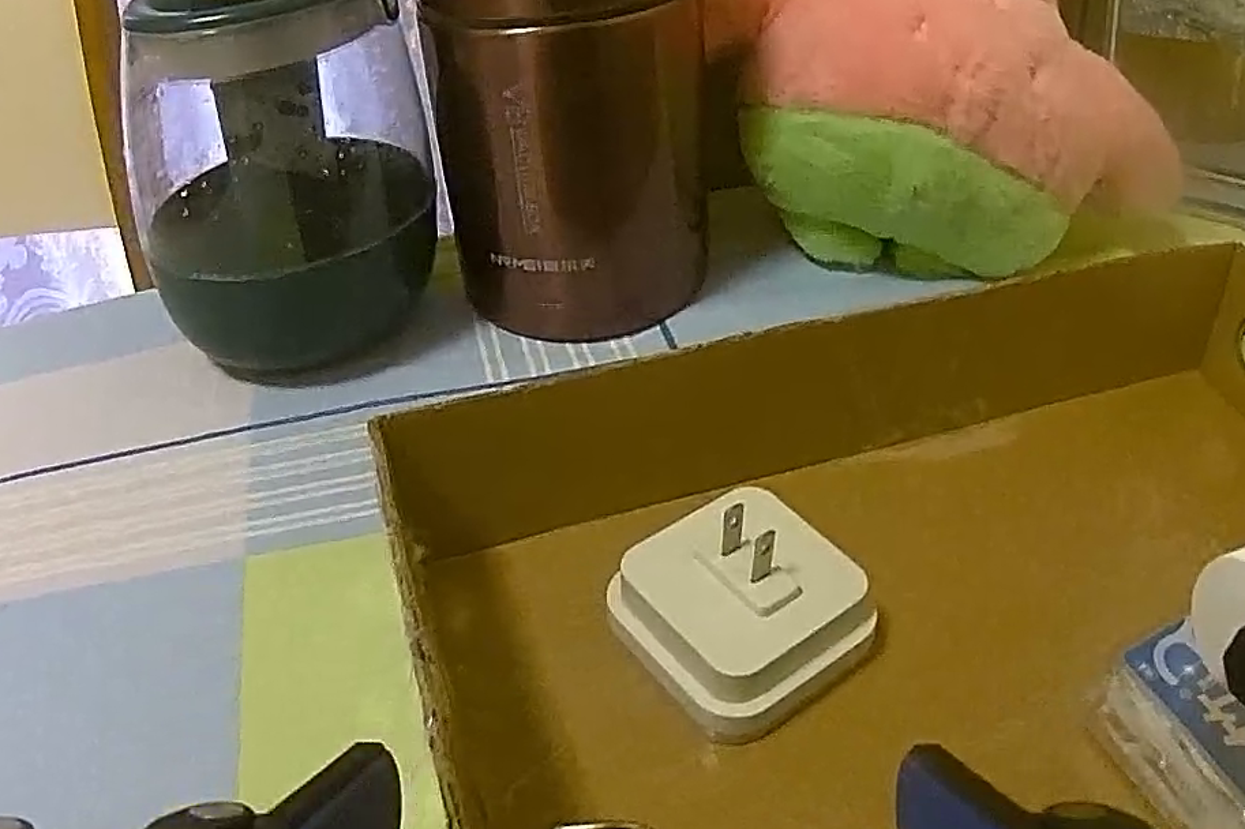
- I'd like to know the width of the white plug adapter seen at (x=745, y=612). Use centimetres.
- 6.3cm.
